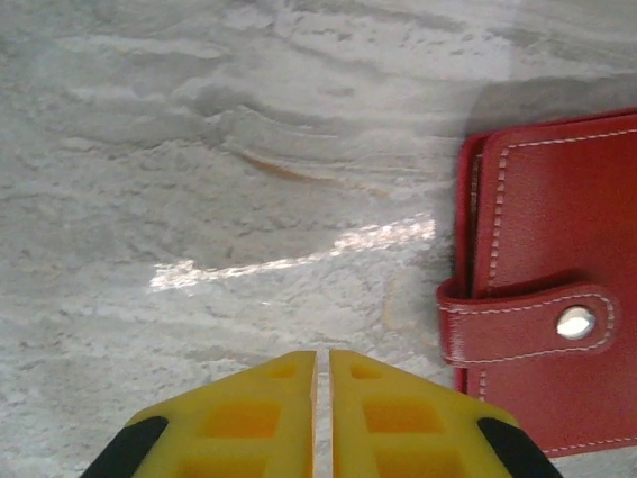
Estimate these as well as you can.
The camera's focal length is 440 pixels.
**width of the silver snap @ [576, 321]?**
0.4 in.

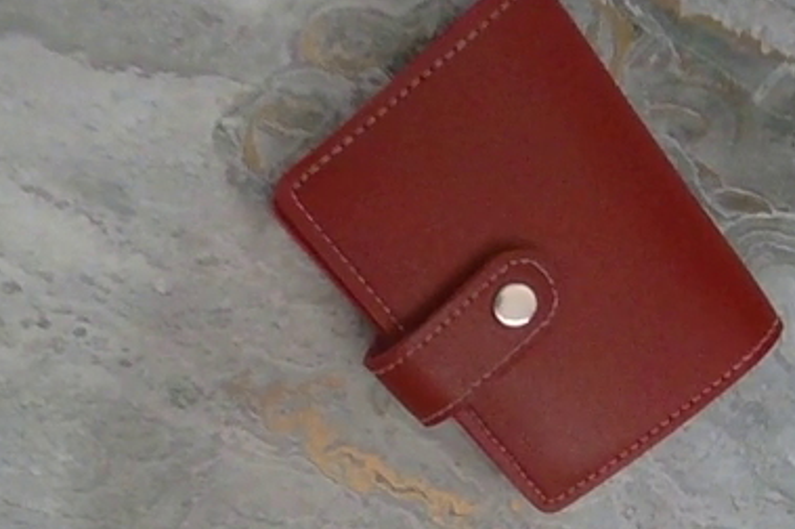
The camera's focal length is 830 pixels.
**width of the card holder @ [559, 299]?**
3.2 in.

